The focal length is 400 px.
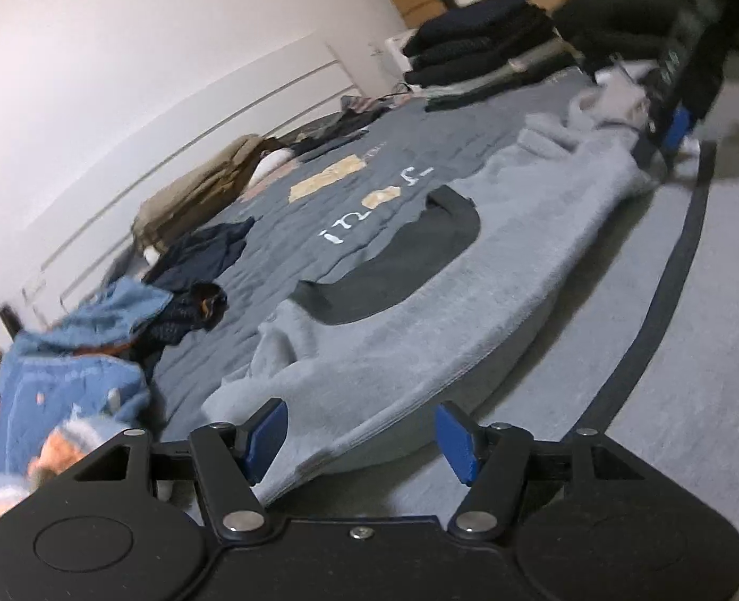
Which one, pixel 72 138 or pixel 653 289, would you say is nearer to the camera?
pixel 653 289

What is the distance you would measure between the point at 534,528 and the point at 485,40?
0.88m

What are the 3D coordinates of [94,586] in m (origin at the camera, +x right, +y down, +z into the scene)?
(-0.039, 0.041, 0.035)

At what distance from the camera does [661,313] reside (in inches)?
6.42

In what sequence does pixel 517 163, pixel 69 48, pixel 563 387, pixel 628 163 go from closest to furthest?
1. pixel 563 387
2. pixel 628 163
3. pixel 517 163
4. pixel 69 48

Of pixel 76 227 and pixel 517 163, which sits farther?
pixel 76 227

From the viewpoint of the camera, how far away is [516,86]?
2.340 ft

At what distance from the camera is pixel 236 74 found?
1567 mm

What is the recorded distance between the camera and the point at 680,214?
21.1 centimetres

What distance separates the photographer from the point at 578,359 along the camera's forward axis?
179mm

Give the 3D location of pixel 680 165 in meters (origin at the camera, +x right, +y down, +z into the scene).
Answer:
(0.270, -0.119, 0.252)

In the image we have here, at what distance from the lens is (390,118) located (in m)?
1.17

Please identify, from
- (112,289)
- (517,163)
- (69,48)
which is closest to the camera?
(517,163)

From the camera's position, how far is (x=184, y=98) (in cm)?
148.4

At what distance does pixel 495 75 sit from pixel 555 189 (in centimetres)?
58.4

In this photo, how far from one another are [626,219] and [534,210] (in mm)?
79

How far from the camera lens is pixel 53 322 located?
1.42 m

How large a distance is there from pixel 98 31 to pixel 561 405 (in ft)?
7.10

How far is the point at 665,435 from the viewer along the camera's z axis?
0.12 metres

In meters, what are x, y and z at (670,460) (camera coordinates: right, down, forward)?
(0.114, 0.059, 0.109)

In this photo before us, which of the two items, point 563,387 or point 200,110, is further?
point 200,110

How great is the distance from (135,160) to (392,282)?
1.61m

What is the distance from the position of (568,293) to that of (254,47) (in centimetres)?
197.1
